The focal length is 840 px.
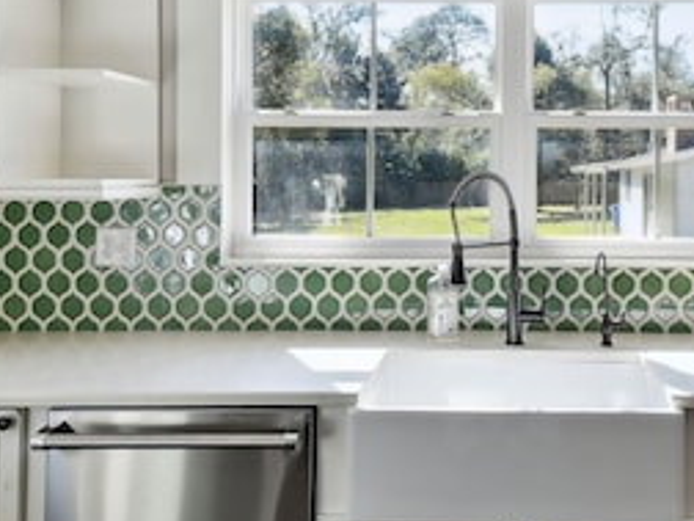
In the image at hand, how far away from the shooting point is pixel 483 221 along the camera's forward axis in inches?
98.1

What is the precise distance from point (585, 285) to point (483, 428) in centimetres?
78

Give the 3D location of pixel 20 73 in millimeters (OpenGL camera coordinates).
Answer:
(-787, 476, -2266)

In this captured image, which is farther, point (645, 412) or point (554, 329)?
point (554, 329)

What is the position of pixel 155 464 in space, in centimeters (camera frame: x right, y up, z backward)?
(-38, -42, -196)

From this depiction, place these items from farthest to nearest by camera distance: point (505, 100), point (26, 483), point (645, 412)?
point (505, 100) → point (26, 483) → point (645, 412)

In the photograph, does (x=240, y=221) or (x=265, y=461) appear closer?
(x=265, y=461)

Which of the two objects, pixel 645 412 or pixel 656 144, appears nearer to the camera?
pixel 645 412

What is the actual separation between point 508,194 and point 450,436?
722 mm

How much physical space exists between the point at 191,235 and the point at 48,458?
755 millimetres

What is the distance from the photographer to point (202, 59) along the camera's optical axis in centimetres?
248

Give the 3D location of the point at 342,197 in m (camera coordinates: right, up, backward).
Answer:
(0.00, 0.19, -2.56)

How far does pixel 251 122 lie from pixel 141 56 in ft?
1.15

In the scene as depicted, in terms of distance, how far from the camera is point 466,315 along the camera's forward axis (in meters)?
2.40

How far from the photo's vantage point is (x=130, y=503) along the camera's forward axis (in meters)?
1.98

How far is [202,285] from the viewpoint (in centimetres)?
256

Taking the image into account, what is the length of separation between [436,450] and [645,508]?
45 cm

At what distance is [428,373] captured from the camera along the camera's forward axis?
2241 millimetres

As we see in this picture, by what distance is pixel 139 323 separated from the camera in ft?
8.55

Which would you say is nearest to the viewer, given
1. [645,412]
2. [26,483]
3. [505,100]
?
[645,412]

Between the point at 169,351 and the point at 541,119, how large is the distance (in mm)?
1190

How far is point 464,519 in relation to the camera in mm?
1795

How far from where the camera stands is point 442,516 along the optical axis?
1.81 m
